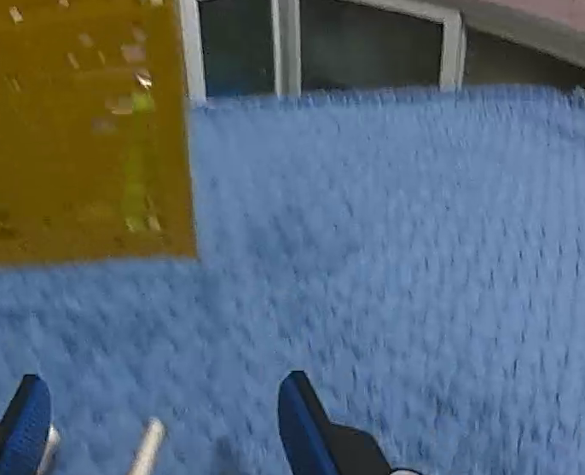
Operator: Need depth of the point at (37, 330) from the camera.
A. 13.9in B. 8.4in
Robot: B
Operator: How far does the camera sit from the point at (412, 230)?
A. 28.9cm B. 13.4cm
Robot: A
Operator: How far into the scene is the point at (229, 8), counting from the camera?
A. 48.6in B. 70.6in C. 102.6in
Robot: A
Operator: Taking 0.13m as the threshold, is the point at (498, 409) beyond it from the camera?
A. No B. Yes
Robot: B
